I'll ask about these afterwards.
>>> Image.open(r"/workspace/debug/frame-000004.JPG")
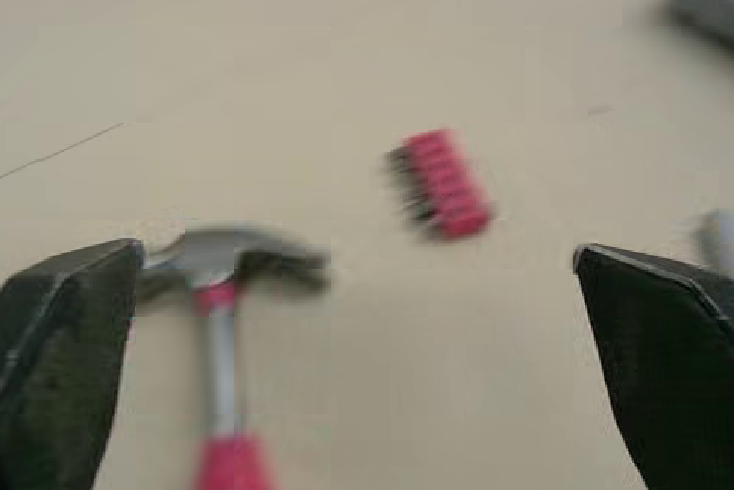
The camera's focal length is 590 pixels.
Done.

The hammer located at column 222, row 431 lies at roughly 17 centimetres from the camera.
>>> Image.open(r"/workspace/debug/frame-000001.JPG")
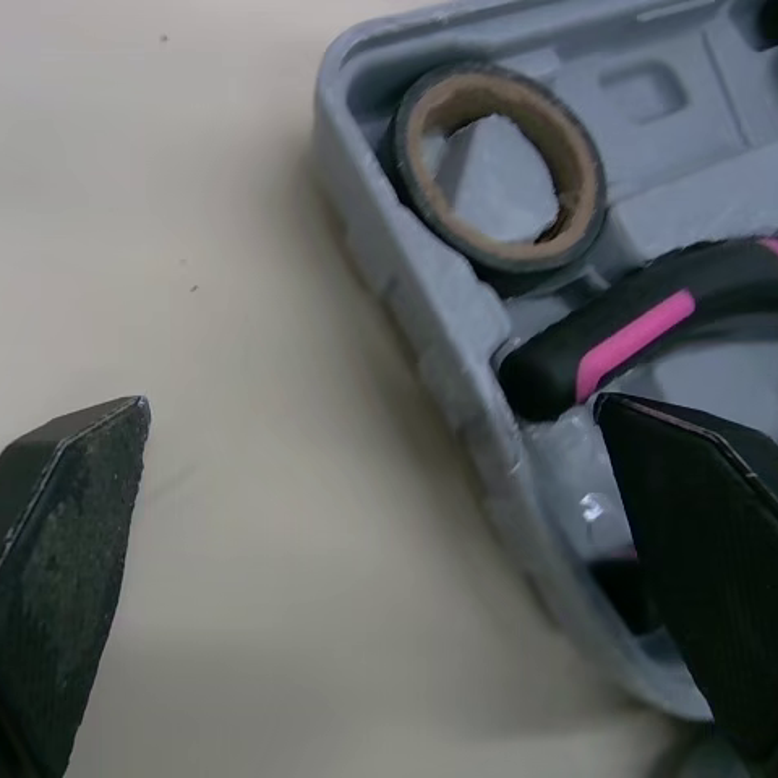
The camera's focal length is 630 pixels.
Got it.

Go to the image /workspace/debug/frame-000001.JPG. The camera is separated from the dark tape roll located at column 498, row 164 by 11 centimetres.
